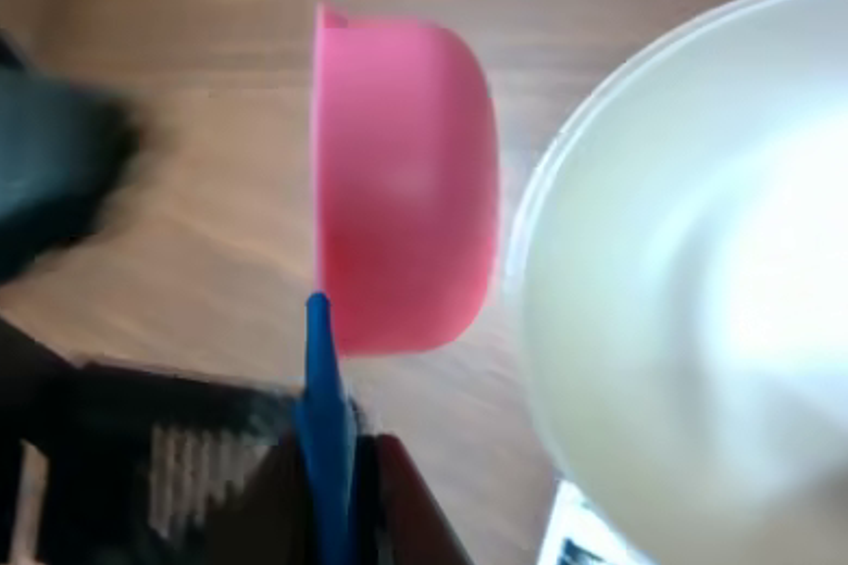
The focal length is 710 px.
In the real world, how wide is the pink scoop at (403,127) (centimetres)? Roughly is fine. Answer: Looks like 3 cm.
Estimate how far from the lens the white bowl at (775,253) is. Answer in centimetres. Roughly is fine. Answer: 24 cm, roughly.
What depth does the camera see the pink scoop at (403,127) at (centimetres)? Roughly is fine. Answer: 12 cm or so.
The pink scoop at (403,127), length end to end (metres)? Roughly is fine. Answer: I'd guess 0.06 m.
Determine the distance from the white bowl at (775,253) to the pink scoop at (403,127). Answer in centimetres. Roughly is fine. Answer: I get 19 cm.
